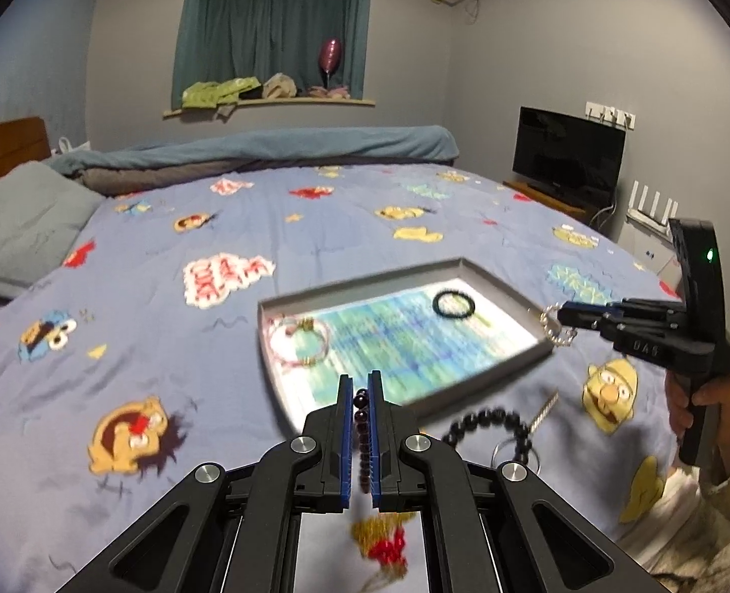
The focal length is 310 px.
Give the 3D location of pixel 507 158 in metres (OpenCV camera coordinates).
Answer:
(0.988, -0.968, 1.847)

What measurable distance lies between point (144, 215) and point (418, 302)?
757 millimetres

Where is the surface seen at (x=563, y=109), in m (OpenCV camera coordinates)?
(1.188, -1.133, 1.330)

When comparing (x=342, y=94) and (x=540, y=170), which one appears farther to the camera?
(x=342, y=94)

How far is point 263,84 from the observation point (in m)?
1.981

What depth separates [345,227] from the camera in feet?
2.039

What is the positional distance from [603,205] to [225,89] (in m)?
2.442

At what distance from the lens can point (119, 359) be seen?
27.7 centimetres

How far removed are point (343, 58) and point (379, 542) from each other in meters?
3.074

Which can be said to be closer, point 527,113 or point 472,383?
point 472,383

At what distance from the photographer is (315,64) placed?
2291mm

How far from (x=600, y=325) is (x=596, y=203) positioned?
150.9cm

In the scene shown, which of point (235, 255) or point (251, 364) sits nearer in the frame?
point (251, 364)

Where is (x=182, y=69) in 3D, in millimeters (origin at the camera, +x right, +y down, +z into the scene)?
(-1289, -1641, 1487)

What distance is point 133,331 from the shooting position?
0.319 metres

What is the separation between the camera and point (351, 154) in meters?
1.199

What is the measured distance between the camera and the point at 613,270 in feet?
1.769

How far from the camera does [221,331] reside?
13.30 inches

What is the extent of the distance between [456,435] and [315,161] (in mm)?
1180

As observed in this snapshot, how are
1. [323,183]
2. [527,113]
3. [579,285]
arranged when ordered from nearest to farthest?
[579,285] < [323,183] < [527,113]

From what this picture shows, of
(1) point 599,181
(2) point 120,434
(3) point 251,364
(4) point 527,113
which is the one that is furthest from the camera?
(4) point 527,113

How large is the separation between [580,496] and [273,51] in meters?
3.218

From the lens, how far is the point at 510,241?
0.604m
